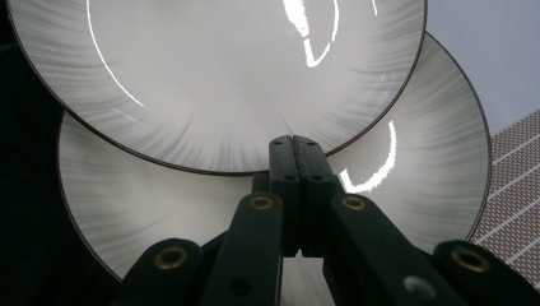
(1) Which is closer: the top plate at 223,77, point 38,38?
1) the top plate at 223,77
2) point 38,38
Solution: 2)
(2) Estimate depth: point 343,135.
1) 24 centimetres
2) 45 centimetres
3) 13 centimetres
Solution: 3)
(3) what is distance of point 265,186 to the camera
1) 16 centimetres
2) 5 centimetres
3) 3 centimetres
4) 9 centimetres
Solution: 4)
